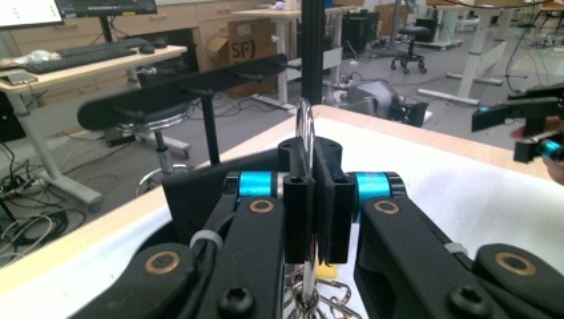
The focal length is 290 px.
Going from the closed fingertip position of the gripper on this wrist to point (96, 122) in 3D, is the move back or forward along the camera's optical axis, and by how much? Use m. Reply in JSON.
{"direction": "forward", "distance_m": 0.109}

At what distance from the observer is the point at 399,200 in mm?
77

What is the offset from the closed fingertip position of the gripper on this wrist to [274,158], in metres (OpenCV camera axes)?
(-0.019, -0.008, 0.236)

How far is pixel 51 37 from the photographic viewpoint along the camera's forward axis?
185.2cm

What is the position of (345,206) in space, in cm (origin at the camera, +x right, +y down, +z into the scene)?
(1.8, 1.3, 8.2)

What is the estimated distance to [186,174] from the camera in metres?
0.316

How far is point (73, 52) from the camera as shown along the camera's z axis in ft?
4.500

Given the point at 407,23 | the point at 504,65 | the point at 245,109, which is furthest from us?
the point at 407,23

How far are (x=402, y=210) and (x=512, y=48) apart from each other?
4485mm

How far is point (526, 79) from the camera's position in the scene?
277.5cm

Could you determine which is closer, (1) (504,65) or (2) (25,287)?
(2) (25,287)

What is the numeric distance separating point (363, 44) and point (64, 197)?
3540mm

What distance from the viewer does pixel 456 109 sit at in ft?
7.480

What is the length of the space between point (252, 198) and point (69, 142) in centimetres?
244.3

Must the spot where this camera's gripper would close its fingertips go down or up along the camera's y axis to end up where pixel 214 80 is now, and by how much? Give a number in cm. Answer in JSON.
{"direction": "up", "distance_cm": 8.9}

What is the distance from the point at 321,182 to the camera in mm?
89

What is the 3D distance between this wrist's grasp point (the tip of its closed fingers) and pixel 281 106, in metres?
2.379

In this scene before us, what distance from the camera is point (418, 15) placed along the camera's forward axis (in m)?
3.859

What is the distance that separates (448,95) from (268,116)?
1.568 metres

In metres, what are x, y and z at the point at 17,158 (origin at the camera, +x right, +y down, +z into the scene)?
(-1.658, -0.004, 1.797)

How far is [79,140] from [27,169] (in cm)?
47.7

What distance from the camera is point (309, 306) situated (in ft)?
0.376

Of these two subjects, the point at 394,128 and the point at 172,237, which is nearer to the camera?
the point at 172,237

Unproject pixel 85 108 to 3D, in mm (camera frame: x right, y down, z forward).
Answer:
(-147, -38, 215)

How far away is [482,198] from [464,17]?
5.274 metres

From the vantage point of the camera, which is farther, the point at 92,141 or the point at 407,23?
the point at 407,23

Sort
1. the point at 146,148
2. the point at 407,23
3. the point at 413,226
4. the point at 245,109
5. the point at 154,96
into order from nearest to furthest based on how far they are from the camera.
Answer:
the point at 413,226 → the point at 154,96 → the point at 146,148 → the point at 245,109 → the point at 407,23
